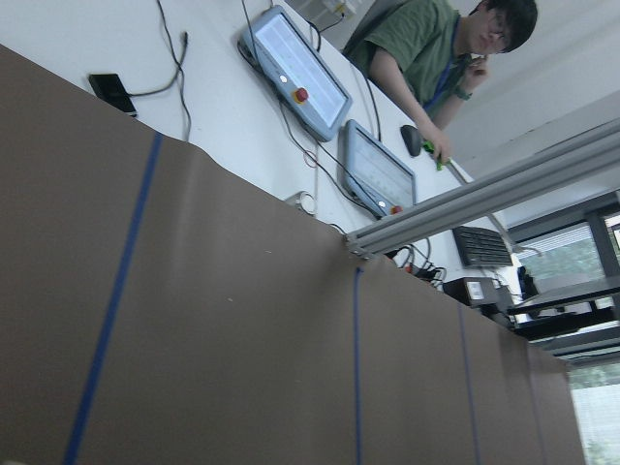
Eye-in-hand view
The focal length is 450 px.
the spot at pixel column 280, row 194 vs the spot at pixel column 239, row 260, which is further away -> The spot at pixel column 280, row 194
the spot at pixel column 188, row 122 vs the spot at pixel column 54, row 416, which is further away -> The spot at pixel column 188, row 122
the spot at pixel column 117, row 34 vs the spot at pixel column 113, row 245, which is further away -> The spot at pixel column 117, row 34
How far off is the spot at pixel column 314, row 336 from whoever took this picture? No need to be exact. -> Approximately 63 cm
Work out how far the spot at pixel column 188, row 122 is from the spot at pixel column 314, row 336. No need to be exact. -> Approximately 40 cm
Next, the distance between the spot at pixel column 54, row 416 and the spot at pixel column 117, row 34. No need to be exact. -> Approximately 56 cm
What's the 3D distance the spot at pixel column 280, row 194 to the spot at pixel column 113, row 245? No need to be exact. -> Approximately 41 cm
